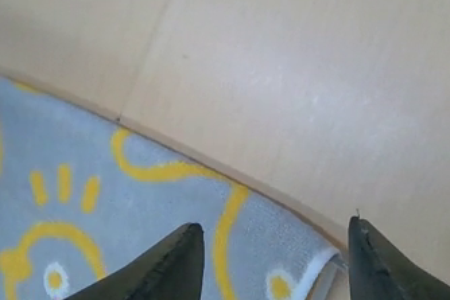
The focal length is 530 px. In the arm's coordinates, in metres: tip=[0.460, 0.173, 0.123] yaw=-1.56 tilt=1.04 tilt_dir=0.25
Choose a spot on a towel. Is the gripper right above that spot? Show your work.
Towel: pixel (34, 229)
Spot straight below the gripper: (361, 231)
Error right in the image ≈ -0.184 m
Error up in the image ≈ 0.002 m
Image right, in the arm's axes = (cos(yaw), sin(yaw)) = (cos(-1.56), sin(-1.56)) = (0.011, -1.000)
Image up, in the arm's axes = (-sin(yaw), cos(yaw)) = (1.000, 0.011)
Move = error right · image right + error up · image up = -0.184 · (0.011, -1.000) + 0.002 · (1.000, 0.011) = (0.000, 0.184) m
Goal = tip + move = (0.460, 0.173) + (0.000, 0.184) = (0.460, 0.357) m
Distance to move = √(0.000² + 0.184²) = 0.184 m
Lined up (within 0.02 m)? 0.184 ≥ 0.02, so no
